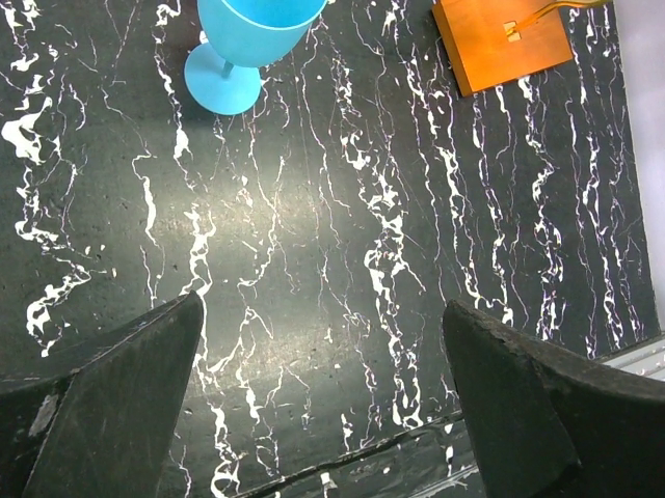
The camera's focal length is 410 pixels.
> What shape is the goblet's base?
Round and flat
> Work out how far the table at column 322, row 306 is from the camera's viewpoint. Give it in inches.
17.1 inches
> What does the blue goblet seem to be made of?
Probably plastic
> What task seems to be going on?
Possibly reaching for a cup
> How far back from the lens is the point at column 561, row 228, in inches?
23.3 inches
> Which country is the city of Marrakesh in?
Marrakesh is in Morocco.
